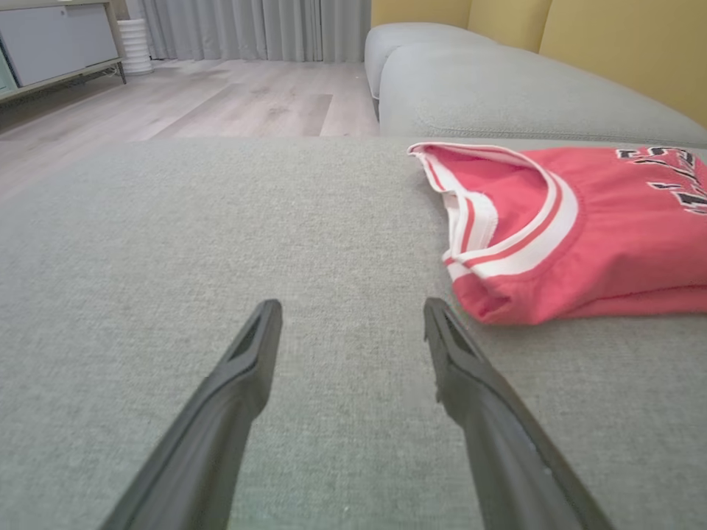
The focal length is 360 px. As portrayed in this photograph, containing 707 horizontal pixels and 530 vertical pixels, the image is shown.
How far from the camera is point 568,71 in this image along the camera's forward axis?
2.909ft

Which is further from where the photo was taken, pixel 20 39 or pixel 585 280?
pixel 20 39

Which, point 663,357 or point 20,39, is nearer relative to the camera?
point 663,357

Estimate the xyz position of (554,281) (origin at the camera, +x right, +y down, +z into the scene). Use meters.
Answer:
(0.096, 0.008, 0.171)

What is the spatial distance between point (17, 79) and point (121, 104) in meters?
0.464

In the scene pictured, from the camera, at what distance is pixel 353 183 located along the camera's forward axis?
0.297m

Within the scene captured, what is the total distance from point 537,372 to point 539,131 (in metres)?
0.561

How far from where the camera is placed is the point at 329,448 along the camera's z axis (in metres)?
0.136

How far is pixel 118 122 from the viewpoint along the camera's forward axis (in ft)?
5.683

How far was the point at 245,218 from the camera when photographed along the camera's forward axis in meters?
0.253

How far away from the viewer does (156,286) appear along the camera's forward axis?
0.659 feet

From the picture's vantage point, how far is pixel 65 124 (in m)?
1.712

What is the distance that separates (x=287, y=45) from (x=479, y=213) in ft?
11.978

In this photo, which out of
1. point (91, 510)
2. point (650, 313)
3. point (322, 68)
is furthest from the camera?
point (322, 68)

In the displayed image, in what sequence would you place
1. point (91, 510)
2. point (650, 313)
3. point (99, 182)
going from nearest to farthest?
point (91, 510), point (650, 313), point (99, 182)

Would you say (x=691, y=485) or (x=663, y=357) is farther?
(x=663, y=357)

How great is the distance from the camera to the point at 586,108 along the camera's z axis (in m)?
0.629

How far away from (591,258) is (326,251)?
14.0 centimetres

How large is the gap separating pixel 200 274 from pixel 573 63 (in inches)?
56.17

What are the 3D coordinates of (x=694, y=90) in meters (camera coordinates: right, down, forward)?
(0.707, -0.364, 0.728)

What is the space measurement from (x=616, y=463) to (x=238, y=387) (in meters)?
0.147

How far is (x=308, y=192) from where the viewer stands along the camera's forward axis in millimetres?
285

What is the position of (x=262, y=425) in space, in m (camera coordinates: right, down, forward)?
(-0.037, 0.065, 0.142)
